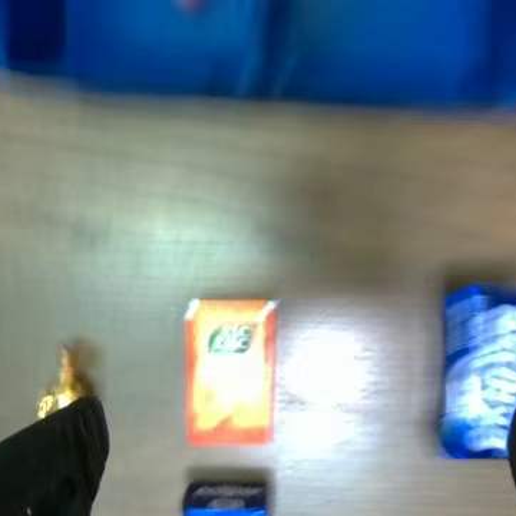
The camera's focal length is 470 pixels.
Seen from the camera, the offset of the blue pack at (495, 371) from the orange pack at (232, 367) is 12 centimeters right, 0 centimeters down and 1 centimeter back.
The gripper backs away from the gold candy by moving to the right.
